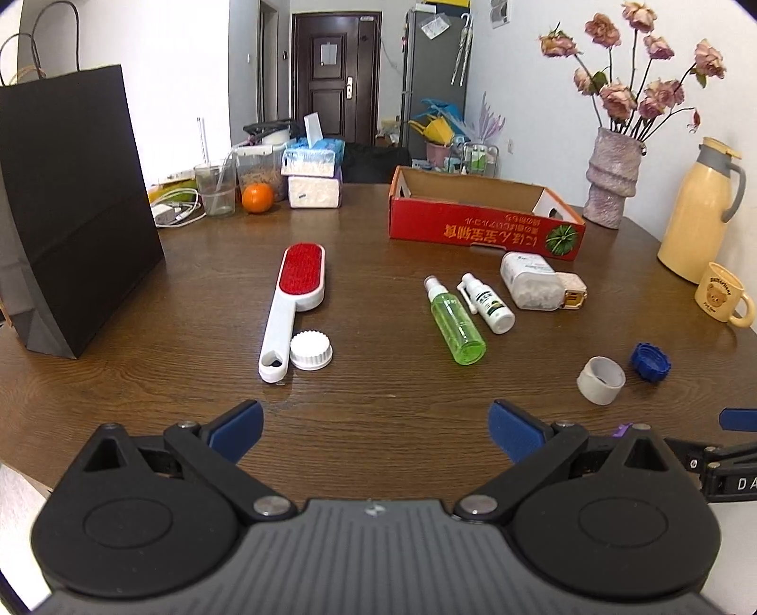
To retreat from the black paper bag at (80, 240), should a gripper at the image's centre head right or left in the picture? Right
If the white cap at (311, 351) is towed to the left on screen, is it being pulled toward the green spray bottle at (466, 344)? No
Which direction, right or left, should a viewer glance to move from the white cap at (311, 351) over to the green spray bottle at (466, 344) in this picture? Right
